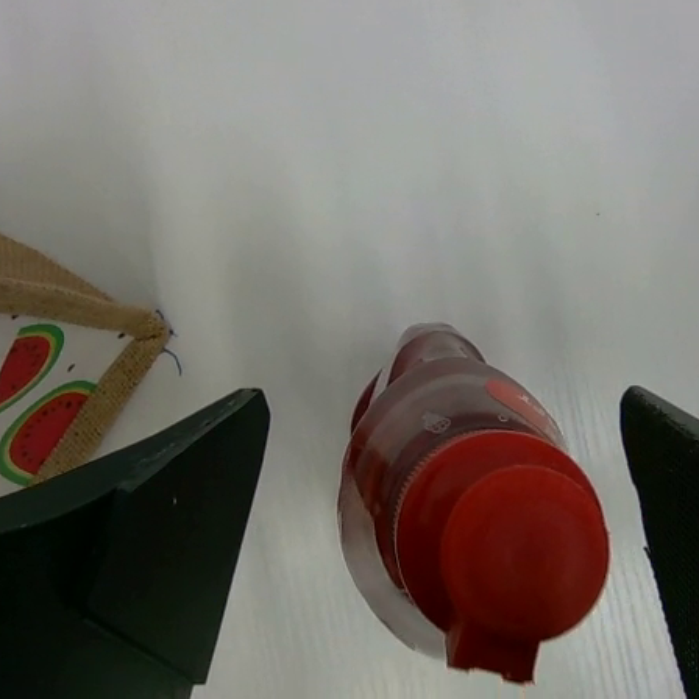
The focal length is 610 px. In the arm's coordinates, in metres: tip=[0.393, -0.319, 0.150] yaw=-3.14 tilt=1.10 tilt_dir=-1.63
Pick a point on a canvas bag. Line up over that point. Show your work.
Canvas bag: at (8, 305)
Spot straight below the gripper: (407, 431)
Error right in the image ≈ -0.120 m
Error up in the image ≈ 0.028 m
Image right, in the arm's axes = (cos(yaw), sin(yaw)) = (cos(-3.14), sin(-3.14)) = (-1.000, -0.002)
Image up, in the arm's axes = (-sin(yaw), cos(yaw)) = (0.002, -1.000)
Move = error right × image right + error up × image up = -0.120 × (-1.000, -0.002) + 0.028 × (0.002, -1.000) = (0.120, -0.028) m
New position = tip + move = (0.393, -0.319) + (0.120, -0.028) = (0.513, -0.347) m
Distance to move = √(0.120² + (-0.028)²) = 0.123 m
Lined up already (within 0.02 m)? 0.123 ≥ 0.02, so no
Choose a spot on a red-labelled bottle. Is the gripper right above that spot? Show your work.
Red-labelled bottle: at (473, 531)
Spot straight below the gripper: (407, 431)
Error right in the image ≈ -0.002 m
Error up in the image ≈ -0.024 m
Image right, in the arm's axes = (cos(yaw), sin(yaw)) = (cos(-3.14), sin(-3.14)) = (-1.000, -0.002)
Image up, in the arm's axes = (-sin(yaw), cos(yaw)) = (0.002, -1.000)
Move = error right × image right + error up × image up = -0.002 × (-1.000, -0.002) + (-0.024) × (0.002, -1.000) = (0.002, 0.024) m
New position = tip + move = (0.393, -0.319) + (0.002, 0.024) = (0.395, -0.295) m
Distance to move = √(0.002² + 0.024²) = 0.024 m
Lined up (within 0.02 m)? 0.024 ≥ 0.02, so no
